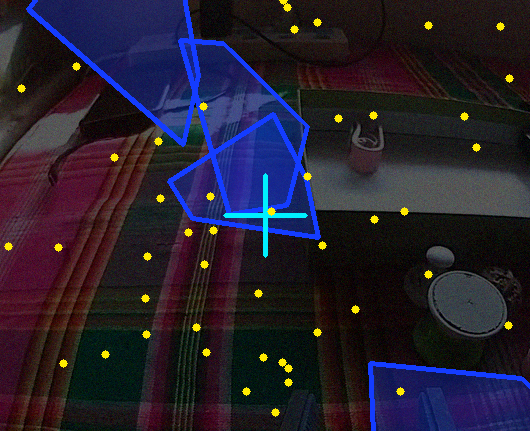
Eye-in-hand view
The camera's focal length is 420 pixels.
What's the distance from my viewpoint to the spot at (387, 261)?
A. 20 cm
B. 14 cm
A
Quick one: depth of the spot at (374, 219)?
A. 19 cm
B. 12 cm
A
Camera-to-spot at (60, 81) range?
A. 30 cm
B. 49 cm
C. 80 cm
B
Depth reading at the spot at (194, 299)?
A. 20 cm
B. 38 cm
A
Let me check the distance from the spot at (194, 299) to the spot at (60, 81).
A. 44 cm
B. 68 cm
A
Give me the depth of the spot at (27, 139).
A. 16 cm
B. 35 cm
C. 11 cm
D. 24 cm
B
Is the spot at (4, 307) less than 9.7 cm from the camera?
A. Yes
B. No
B
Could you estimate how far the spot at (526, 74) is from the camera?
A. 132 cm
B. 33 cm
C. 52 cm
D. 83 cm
C
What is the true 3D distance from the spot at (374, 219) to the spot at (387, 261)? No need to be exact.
3 cm
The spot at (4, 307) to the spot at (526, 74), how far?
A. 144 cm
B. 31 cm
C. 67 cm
C
